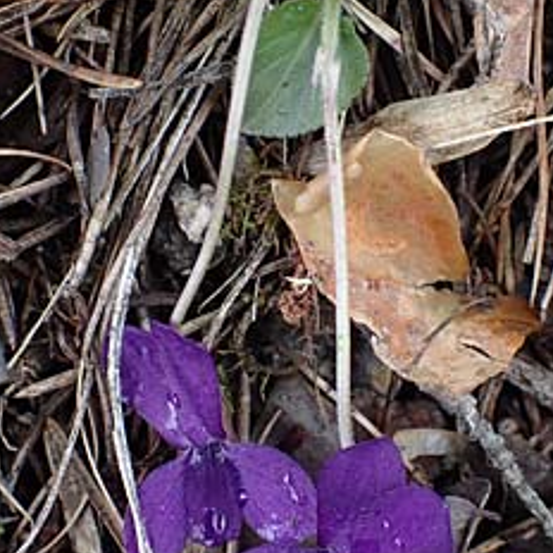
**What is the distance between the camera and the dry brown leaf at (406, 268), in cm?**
16.1 centimetres

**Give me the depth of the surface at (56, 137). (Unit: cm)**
16.6 centimetres

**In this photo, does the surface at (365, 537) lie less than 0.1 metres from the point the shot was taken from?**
no

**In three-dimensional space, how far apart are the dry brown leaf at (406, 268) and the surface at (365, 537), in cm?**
2.0 centimetres

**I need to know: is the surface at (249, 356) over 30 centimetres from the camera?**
no

